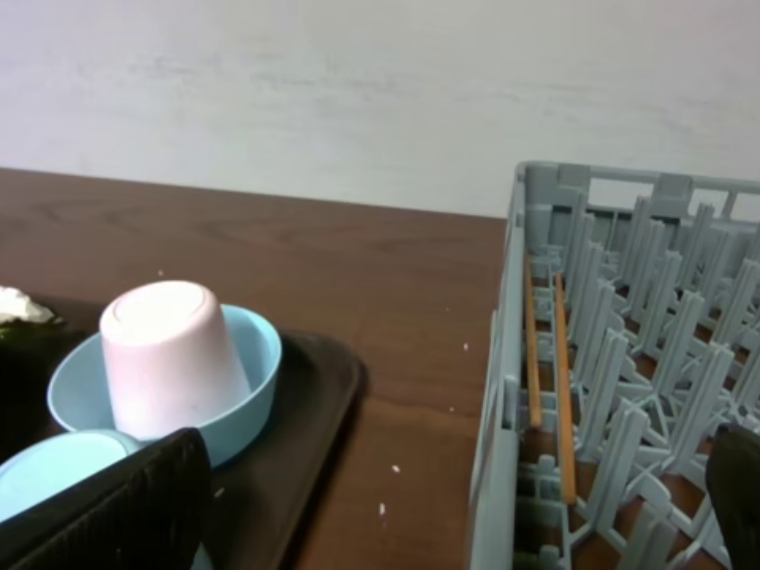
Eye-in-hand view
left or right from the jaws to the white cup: Left.
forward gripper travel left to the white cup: 13.9 centimeters.
